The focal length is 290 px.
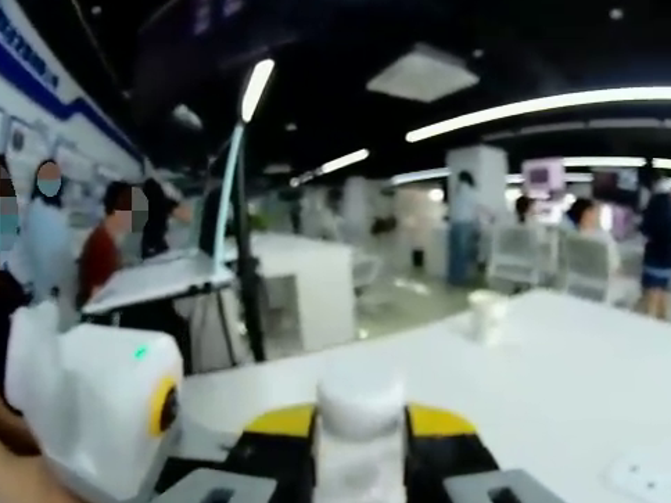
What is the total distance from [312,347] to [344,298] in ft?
1.303

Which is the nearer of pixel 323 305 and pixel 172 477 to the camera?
pixel 172 477

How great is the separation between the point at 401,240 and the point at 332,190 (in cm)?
151.4

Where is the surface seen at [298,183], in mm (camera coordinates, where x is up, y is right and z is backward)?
(1194, -648, -5046)

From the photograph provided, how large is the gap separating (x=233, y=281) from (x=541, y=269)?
8.609 feet

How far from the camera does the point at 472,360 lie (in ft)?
1.351

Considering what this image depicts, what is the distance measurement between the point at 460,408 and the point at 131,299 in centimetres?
49.1

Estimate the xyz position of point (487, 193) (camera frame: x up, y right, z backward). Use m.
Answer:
(1.114, 2.741, -4.800)

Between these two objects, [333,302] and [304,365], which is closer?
[304,365]

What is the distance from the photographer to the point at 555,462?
0.171m

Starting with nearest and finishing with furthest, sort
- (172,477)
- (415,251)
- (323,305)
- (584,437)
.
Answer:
(172,477) < (584,437) < (323,305) < (415,251)

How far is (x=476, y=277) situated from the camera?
126.94 inches

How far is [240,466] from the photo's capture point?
6.2 centimetres

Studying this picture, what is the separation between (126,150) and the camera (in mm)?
3393

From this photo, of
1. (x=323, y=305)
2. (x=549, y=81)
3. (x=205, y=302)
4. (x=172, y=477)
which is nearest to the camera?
(x=172, y=477)

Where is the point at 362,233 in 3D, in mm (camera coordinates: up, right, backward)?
(316, 470, -5118)

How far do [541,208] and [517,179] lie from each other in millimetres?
2784

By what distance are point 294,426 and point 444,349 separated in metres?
0.441

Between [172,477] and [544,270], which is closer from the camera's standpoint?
[172,477]

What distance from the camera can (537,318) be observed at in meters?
0.545

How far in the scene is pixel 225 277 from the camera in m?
0.447

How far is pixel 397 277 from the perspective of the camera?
4.260 metres

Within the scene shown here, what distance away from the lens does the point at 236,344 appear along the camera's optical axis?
1.568 metres
